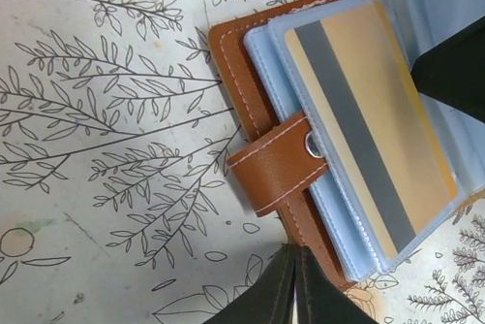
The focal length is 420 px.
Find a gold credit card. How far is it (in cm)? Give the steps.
Location: (344, 48)
Edges: (330, 16), (420, 232)
Span in the image = sqrt((420 - 330)^2 + (232 - 16)^2) = 234 px
Physical span ≈ 8.4 cm
Depth = focal length * physical span / span in the image = 420 * 8.4 / 234 = 15.1 cm
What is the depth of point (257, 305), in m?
0.090
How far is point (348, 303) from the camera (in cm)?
9.2
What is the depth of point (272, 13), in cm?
14.5
